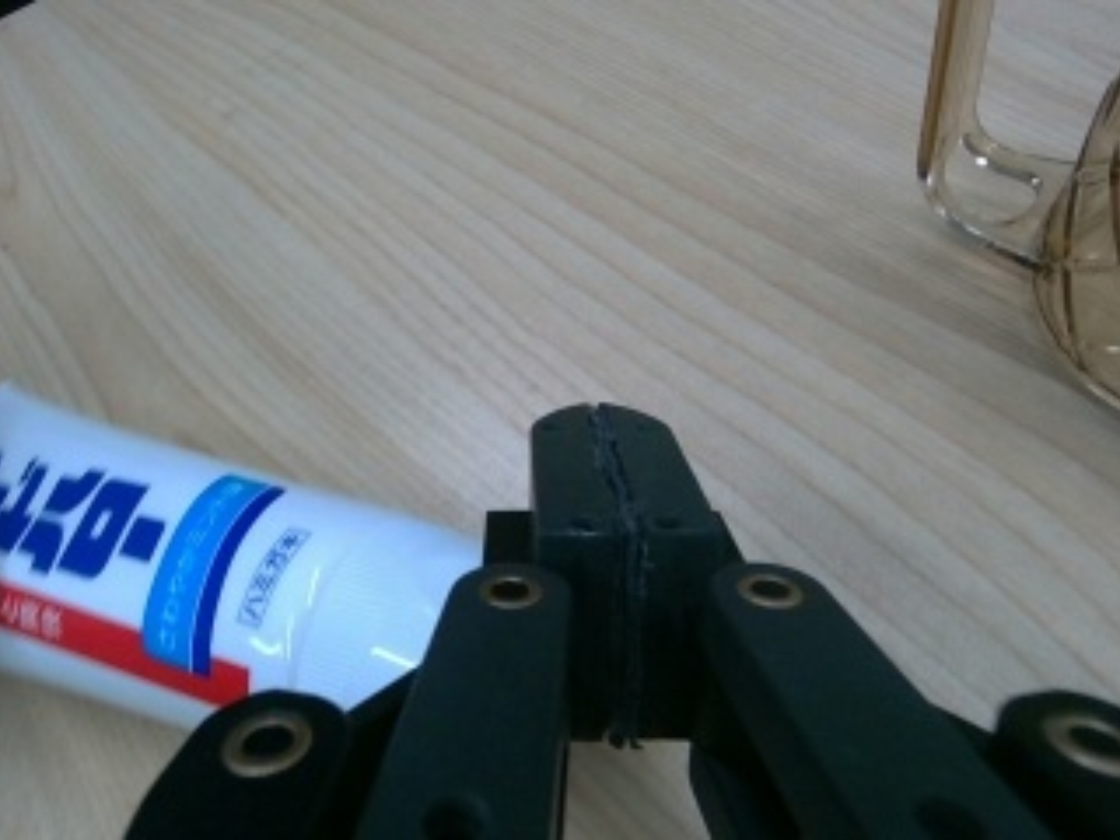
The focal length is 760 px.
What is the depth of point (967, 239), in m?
0.166
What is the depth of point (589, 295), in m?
0.176
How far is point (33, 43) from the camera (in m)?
0.310
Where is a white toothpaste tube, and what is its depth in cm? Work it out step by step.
Position in the image: (176, 586)
Endpoints: (125, 704), (205, 458)
Apparent size = sqrt((205 - 125)**2 + (704 - 458)**2) = 259 px
Real size ~ 4.1 cm
Depth = focal length * real size / apparent size = 760 * 4.1 / 259 = 12.0 cm
